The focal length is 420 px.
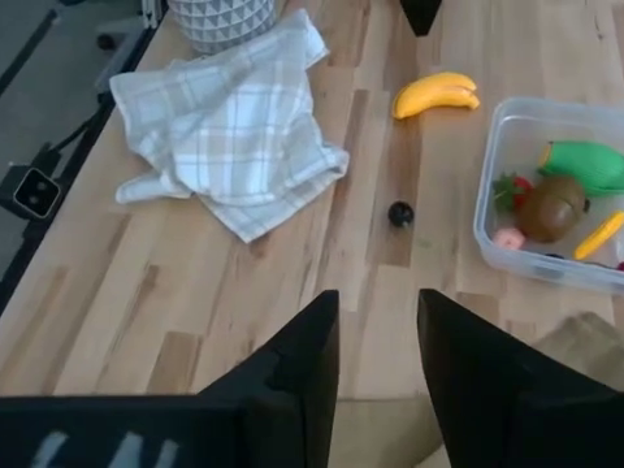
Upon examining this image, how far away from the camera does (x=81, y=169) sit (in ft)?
1.727

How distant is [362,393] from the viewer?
0.354 metres

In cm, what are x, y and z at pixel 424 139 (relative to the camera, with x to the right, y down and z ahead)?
(12.6, -10.6, 46.4)

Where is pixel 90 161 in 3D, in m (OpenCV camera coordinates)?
(-0.267, -0.088, 0.529)

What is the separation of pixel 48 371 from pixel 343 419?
28.1 centimetres

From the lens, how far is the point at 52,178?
0.507m

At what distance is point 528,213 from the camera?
0.360 m

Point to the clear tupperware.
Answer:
(589,195)

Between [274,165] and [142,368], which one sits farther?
[274,165]

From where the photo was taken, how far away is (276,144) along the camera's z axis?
444 mm

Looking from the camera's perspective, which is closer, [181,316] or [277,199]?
[181,316]

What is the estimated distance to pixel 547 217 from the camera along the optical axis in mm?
349

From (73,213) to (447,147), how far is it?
425 mm

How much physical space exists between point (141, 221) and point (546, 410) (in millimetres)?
478

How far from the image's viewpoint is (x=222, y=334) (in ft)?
1.309

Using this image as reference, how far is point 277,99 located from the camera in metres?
0.442

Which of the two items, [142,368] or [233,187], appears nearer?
[142,368]

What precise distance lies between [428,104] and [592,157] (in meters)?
0.178
